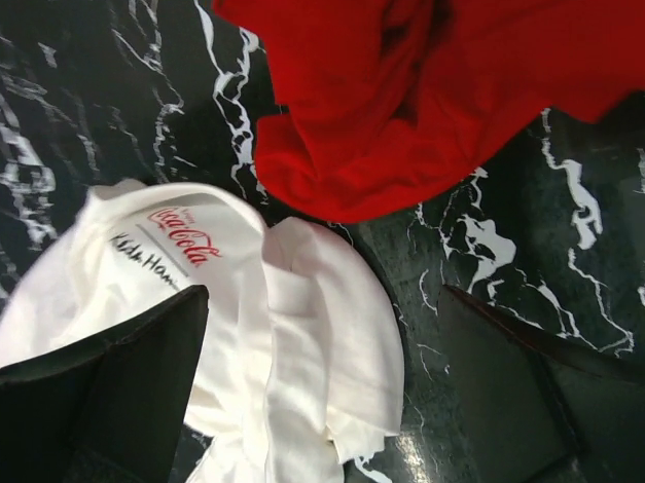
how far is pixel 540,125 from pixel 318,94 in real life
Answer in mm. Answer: 123 mm.
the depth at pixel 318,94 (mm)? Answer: 179 mm.
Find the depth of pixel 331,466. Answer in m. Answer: 0.291 m.
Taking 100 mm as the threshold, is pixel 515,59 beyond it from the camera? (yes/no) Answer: Yes.
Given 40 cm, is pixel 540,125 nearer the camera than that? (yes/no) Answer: Yes.
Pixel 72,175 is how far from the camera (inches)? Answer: 12.6 in.
